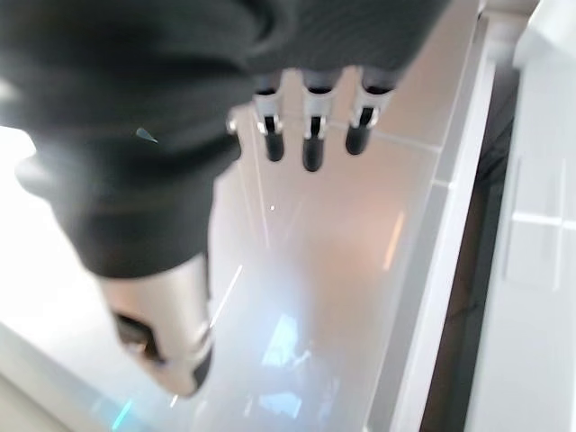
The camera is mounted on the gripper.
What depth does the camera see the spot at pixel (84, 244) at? The camera is 6.3 cm from the spot at pixel (84, 244).
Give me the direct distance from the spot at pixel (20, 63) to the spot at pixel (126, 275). Looks like 4.4 cm.
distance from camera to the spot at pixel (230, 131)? Around 6.3 cm.
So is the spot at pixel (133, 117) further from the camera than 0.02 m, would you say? yep
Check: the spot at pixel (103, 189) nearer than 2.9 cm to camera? nope
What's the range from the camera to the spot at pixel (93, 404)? The depth is 26.1 cm.
